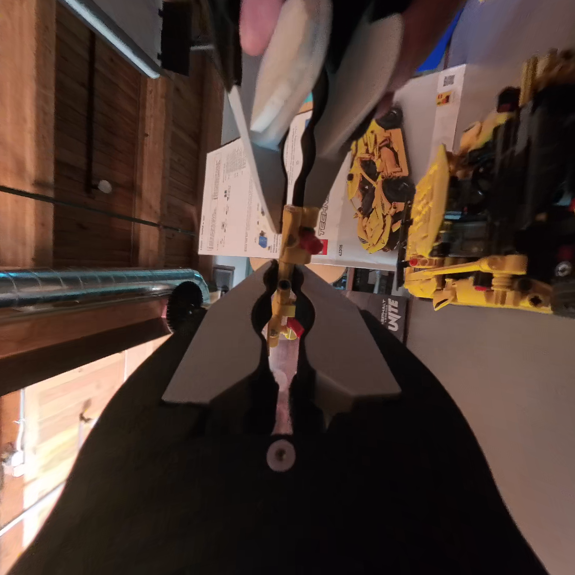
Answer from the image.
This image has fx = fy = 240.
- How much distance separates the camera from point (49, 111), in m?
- 1.800 m.
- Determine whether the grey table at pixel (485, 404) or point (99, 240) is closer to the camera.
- The grey table at pixel (485, 404).
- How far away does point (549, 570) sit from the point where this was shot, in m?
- 0.124 m.
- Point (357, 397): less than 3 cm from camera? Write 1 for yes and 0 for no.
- 0
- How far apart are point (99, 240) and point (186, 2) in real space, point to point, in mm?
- 2725 mm.
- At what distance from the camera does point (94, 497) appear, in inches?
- 1.8 in.
